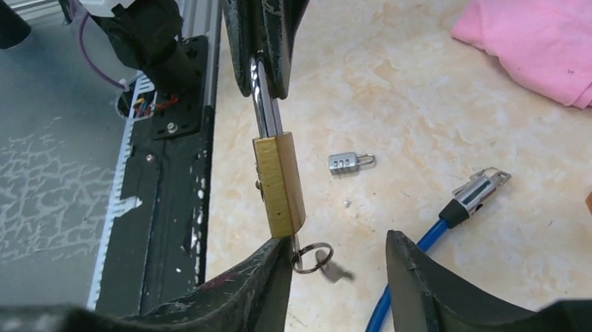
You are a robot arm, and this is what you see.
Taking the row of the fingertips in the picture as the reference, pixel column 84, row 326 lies below it.
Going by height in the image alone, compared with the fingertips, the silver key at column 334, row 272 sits lower.
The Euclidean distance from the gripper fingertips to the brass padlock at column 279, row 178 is 0.046 metres.
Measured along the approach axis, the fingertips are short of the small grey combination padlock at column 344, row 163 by 0.214 metres.
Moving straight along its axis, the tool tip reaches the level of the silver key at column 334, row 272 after 0.096 metres.
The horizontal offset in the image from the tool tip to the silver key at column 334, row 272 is 0.013 metres left.
